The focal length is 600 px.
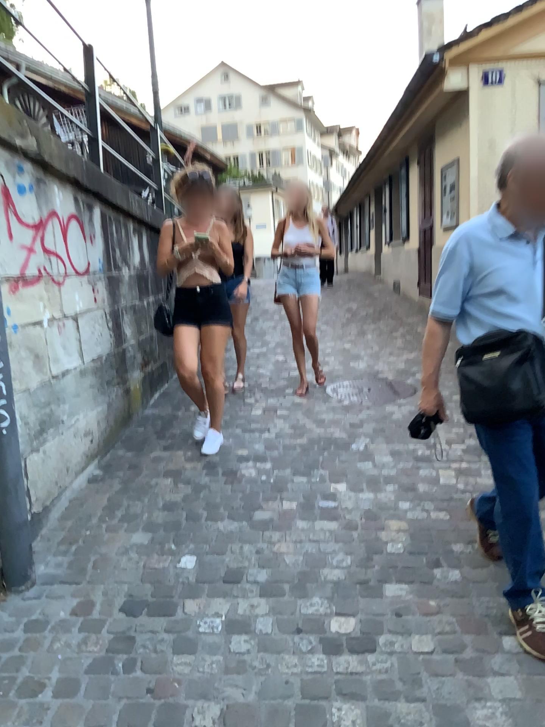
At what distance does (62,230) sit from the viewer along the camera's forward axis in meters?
3.12

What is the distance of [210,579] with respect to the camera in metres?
2.35

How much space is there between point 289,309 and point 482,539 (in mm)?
2822

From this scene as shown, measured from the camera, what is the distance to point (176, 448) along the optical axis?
380cm

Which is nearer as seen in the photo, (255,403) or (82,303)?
(82,303)

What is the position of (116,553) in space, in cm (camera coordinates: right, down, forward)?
(-66, 84, 256)

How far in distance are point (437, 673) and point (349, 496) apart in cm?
125

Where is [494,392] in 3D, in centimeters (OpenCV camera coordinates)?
(68, 11, 185)

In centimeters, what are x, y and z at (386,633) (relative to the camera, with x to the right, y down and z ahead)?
(38, 92, 201)

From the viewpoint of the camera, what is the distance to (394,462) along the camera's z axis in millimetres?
3467

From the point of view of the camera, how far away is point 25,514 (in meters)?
2.31

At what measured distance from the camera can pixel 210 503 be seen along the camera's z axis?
303cm

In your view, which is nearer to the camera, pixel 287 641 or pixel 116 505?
pixel 287 641

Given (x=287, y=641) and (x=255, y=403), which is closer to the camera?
(x=287, y=641)

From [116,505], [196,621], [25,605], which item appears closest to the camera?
[196,621]

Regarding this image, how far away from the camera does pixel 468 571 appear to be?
2.36m

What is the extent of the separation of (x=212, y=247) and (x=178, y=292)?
0.34 meters

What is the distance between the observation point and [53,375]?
2920 mm

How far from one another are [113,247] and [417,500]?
2540mm

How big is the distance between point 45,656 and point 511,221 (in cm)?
204

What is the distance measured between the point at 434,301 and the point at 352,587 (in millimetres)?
1106

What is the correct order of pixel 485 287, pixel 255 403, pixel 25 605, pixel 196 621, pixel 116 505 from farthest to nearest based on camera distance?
pixel 255 403 > pixel 116 505 > pixel 25 605 > pixel 196 621 > pixel 485 287

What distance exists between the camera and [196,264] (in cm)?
355
